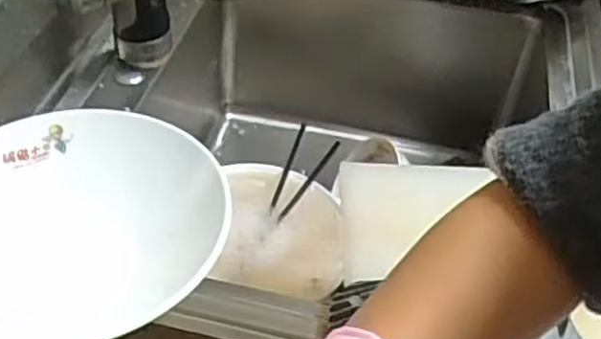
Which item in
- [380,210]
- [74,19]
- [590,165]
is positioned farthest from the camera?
[74,19]

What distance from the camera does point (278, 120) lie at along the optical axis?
1096 mm

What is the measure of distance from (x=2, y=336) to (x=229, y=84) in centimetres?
66.0

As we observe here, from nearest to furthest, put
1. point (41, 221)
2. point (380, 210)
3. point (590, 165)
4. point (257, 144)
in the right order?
point (590, 165)
point (41, 221)
point (380, 210)
point (257, 144)

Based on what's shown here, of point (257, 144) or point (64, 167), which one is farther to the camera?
point (257, 144)

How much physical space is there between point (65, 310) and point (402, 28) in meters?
0.68

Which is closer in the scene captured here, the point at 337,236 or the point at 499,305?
the point at 499,305

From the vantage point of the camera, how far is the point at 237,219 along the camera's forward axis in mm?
848

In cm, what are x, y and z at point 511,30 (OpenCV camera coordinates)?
(27.3, -18.0, 94.8)

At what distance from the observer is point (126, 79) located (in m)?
0.76

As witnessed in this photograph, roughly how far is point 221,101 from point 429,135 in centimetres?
34.6

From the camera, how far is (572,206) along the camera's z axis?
305mm

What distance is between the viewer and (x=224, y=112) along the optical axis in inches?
43.28

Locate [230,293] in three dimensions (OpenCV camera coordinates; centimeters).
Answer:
(-5.5, 9.6, 56.3)

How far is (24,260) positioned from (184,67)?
0.56 metres

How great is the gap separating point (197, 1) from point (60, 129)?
14.12 inches

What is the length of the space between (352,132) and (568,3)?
0.34 m

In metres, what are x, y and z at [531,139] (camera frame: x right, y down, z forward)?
(0.104, -0.014, 0.330)

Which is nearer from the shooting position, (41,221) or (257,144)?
(41,221)

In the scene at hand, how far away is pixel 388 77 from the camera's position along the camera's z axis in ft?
3.74

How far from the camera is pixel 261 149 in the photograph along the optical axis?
1.12m

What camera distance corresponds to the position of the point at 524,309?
0.32 meters

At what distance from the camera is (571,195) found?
12.00 inches
